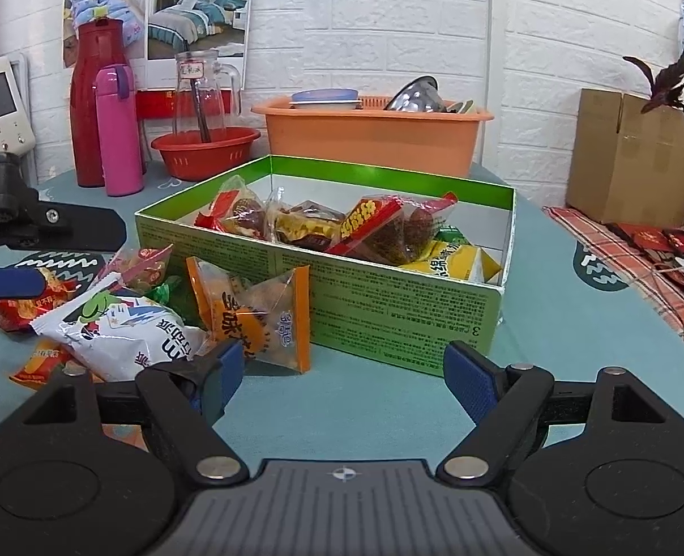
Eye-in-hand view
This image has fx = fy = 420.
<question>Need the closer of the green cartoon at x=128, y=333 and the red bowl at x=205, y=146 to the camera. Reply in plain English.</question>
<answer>The green cartoon sits closer.</answer>
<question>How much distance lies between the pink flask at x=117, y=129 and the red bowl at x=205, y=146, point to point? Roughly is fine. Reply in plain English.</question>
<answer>Around 5 in.</answer>
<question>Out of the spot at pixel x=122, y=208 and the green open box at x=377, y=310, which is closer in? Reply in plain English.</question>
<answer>It's the green open box at x=377, y=310.</answer>
